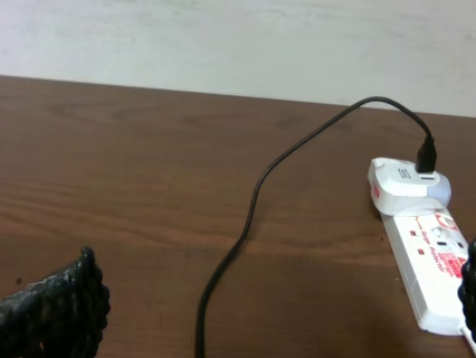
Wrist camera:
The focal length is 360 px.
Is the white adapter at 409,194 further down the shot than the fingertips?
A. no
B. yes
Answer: A
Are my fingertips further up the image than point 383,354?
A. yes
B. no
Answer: A
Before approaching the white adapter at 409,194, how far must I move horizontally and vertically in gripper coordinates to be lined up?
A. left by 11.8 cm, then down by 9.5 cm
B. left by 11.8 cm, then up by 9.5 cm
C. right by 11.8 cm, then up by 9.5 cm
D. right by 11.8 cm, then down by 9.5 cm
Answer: D
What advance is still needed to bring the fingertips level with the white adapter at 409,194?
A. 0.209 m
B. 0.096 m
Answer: A
